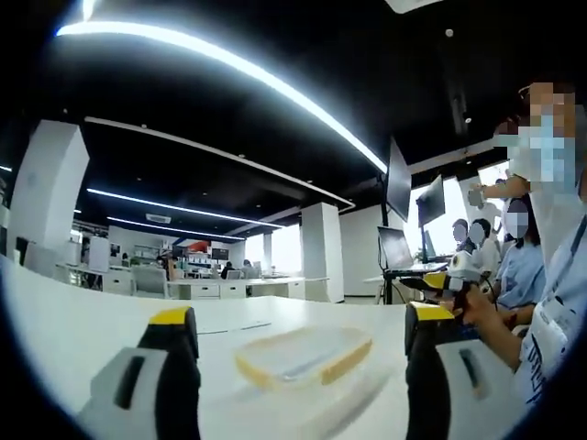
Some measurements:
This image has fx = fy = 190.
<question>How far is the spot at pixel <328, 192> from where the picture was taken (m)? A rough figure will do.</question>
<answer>4.49 m</answer>
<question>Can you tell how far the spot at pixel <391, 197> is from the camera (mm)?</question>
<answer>859 mm</answer>
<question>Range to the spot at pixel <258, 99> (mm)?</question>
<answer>2168 mm</answer>
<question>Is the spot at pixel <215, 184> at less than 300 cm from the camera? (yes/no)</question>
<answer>no</answer>
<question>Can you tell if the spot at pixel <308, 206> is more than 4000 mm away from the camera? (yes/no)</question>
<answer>yes</answer>
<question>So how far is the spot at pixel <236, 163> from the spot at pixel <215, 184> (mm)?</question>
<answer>998 mm</answer>
